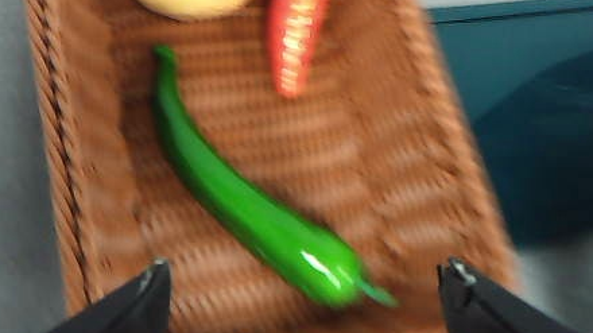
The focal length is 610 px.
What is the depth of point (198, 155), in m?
0.308
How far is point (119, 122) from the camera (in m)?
0.326
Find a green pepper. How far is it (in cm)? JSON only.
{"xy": [314, 260], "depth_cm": 28.9}
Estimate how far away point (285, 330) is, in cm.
30.8
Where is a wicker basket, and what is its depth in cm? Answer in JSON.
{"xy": [371, 153], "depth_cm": 35.5}
